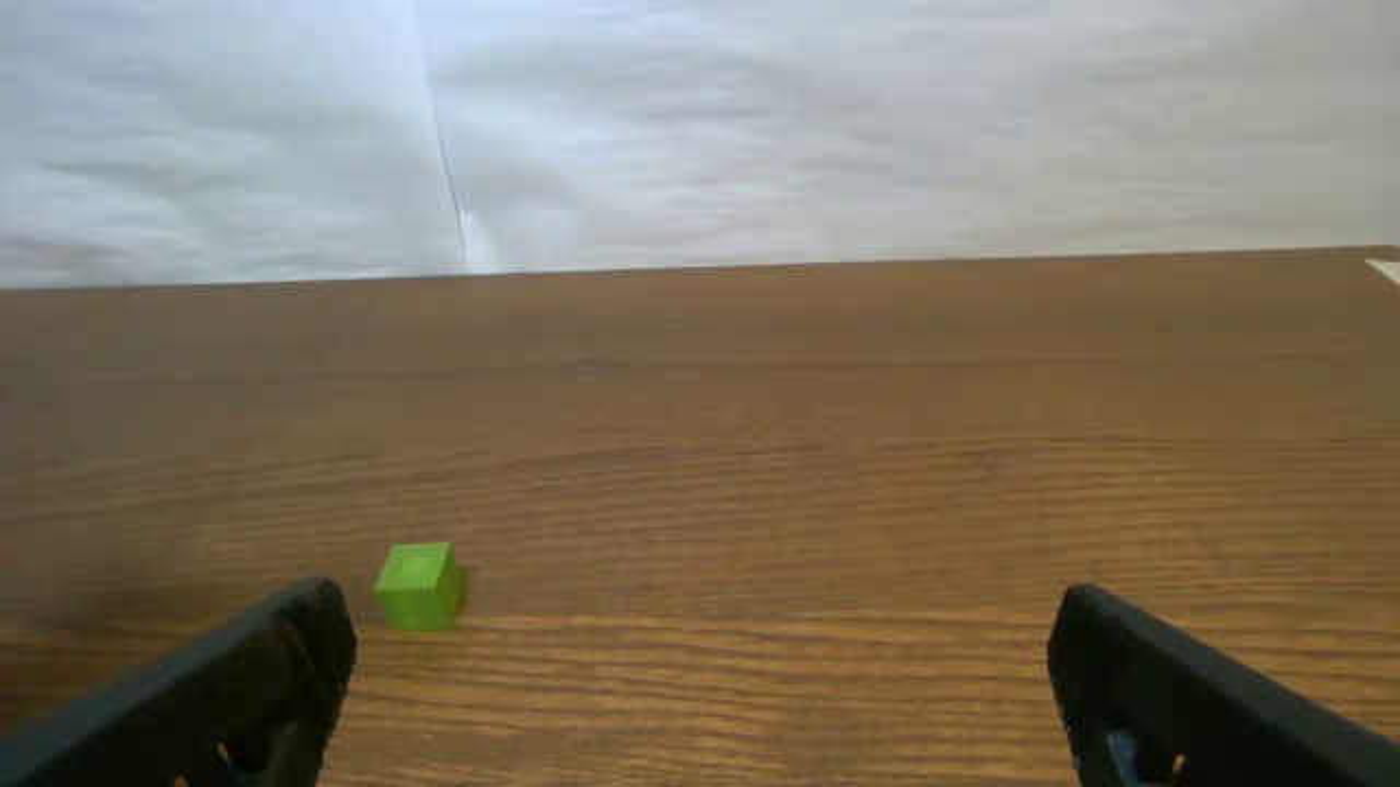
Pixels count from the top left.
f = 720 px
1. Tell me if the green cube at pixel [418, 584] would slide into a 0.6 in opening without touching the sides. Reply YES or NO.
NO
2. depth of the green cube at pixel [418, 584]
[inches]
12.1 in
